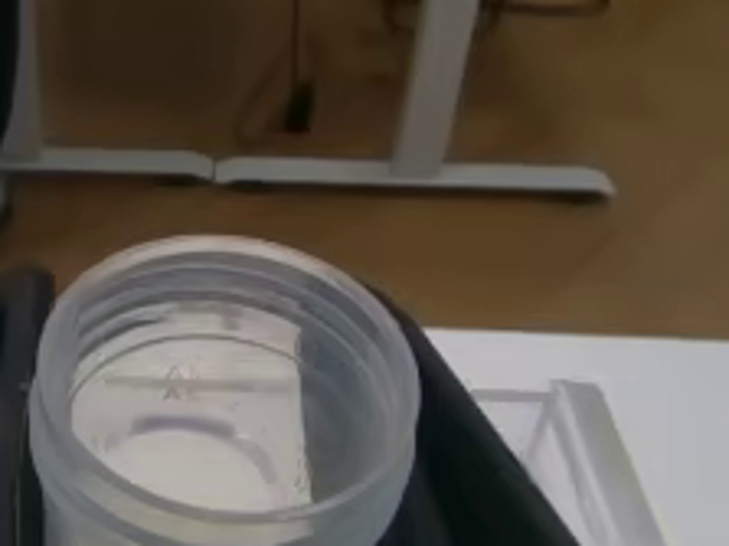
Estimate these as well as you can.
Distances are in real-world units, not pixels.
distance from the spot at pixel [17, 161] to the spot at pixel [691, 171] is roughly 1.05 m
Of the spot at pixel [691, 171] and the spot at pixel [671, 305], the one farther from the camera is the spot at pixel [691, 171].
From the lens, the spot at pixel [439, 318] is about 1.46 m away.
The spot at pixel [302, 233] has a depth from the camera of 1.58 m.
